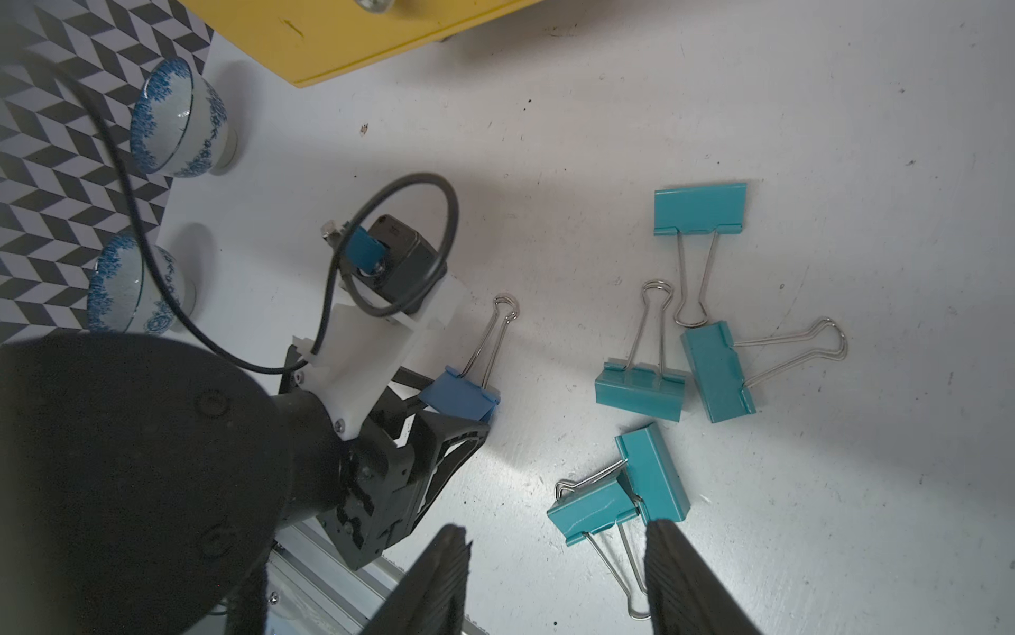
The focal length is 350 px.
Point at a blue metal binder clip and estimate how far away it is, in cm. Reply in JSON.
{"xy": [643, 389], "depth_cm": 19.8}
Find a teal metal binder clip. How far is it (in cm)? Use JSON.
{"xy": [636, 488], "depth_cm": 20.3}
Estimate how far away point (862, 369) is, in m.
0.18
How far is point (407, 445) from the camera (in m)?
0.18
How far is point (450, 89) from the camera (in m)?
0.29
